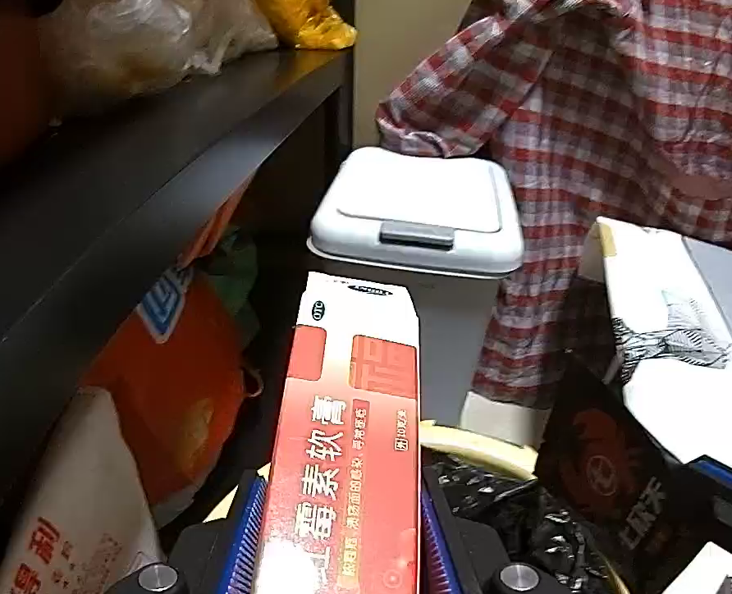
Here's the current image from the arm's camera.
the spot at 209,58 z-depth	0.403 meters
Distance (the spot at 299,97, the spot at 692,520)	0.387 meters
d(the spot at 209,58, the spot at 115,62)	0.127 meters
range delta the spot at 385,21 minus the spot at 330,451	0.440 meters
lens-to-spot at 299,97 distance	0.391 meters
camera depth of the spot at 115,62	0.291 meters
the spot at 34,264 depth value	0.156 meters
